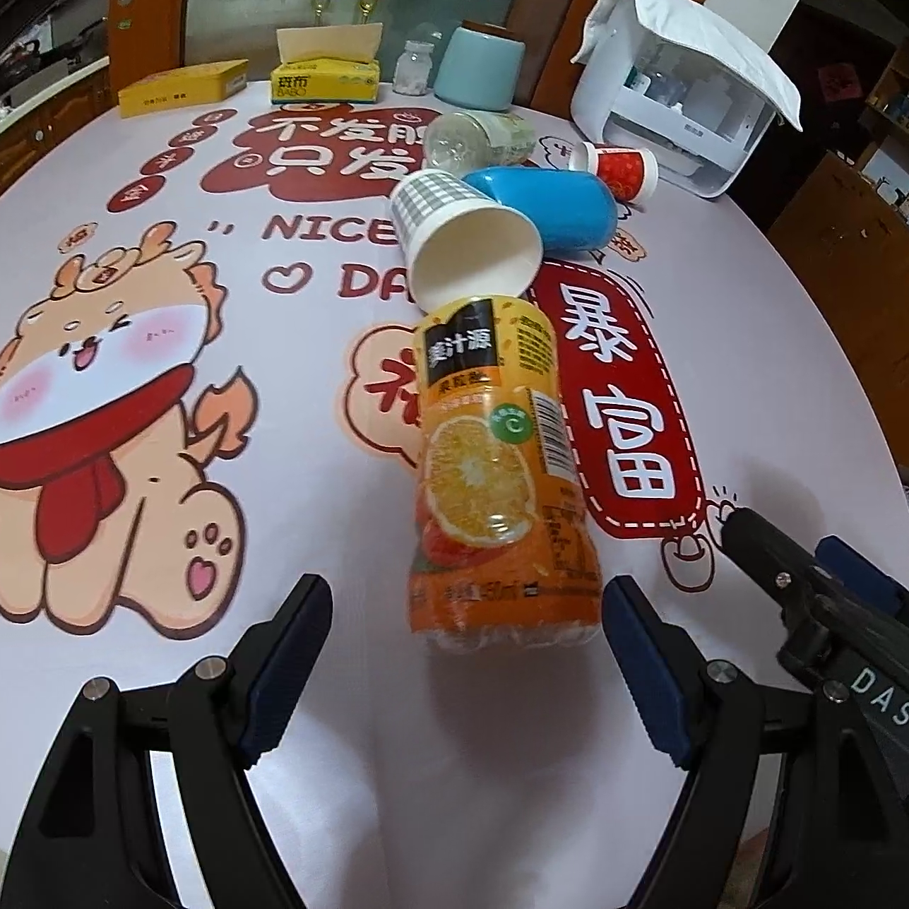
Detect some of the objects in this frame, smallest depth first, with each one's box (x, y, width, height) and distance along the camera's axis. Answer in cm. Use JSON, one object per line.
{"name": "orange juice bottle", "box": [408, 296, 194, 354], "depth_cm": 11.5}
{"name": "checkered paper cup", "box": [391, 169, 151, 144], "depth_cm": 19.4}
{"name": "blue bottle", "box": [463, 166, 154, 86], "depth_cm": 24.5}
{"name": "clear plastic bottle", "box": [424, 110, 113, 67], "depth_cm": 28.2}
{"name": "red paper cup", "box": [569, 142, 90, 64], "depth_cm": 33.8}

